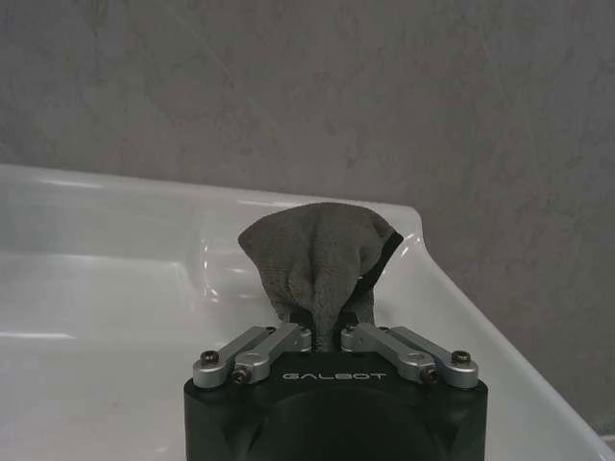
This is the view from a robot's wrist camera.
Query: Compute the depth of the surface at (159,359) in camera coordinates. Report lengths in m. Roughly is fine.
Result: About 0.26 metres.
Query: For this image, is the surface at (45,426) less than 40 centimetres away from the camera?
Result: Yep.
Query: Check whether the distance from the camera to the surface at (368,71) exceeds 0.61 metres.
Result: Nope.
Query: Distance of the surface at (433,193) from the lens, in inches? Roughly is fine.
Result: About 16 inches.
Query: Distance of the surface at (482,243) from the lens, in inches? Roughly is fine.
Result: About 18 inches.
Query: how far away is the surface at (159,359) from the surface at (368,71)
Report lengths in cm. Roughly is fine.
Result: About 29 centimetres.
